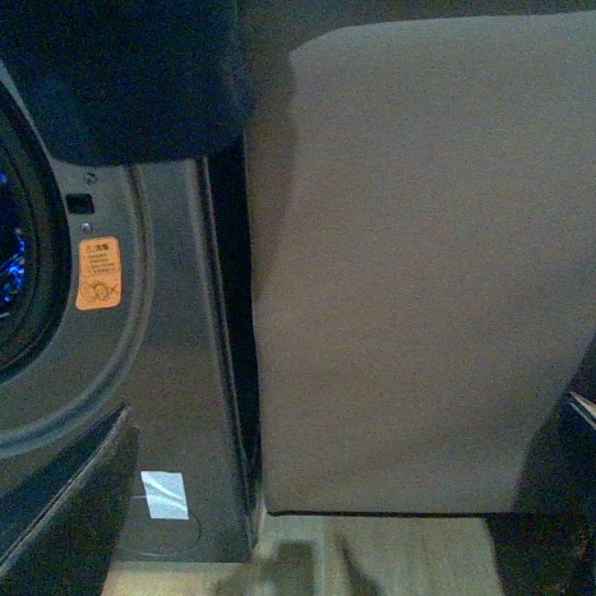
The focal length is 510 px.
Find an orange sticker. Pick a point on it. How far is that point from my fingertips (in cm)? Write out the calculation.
Where the fingertips would meet: pixel (335, 411), depth ≈ 10.0 cm
Orange sticker: pixel (100, 258), depth ≈ 39.6 cm
Forward = object depth − fingertip depth = 39.6 − 10.0 = 29.6 cm
Right of the fingertips ≈ -16.0 cm
Down from the fingertips ≈ -5.3 cm
Straight-line distance = √(forward² + right² + down²) = √(29.6² + (-16.0)² + (-5.3)²) = 34.1 cm
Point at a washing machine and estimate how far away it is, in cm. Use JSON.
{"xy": [58, 290], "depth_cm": 41.8}
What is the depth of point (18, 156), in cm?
35.7
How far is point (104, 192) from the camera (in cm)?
36.6
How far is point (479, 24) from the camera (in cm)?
31.2
